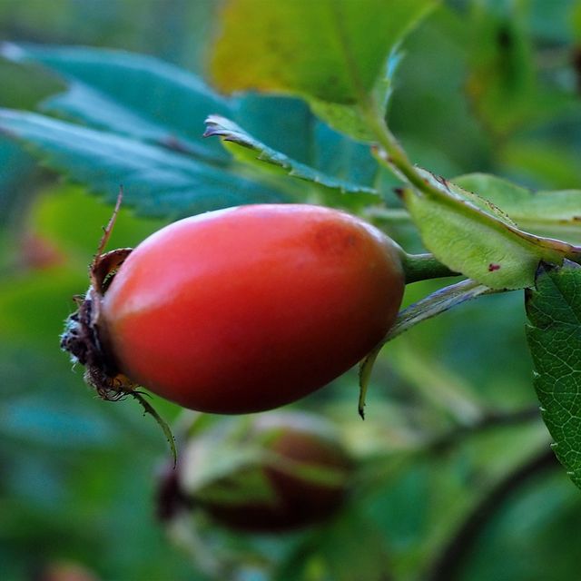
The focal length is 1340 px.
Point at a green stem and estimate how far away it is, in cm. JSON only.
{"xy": [393, 151], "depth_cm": 8.2}
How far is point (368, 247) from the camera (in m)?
0.082
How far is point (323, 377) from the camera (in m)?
0.082
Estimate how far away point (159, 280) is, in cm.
8.1
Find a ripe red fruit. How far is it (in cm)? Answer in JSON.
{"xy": [245, 305], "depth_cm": 7.9}
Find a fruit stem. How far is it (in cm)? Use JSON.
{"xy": [423, 268], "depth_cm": 8.5}
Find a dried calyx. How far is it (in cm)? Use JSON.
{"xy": [90, 331], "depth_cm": 8.5}
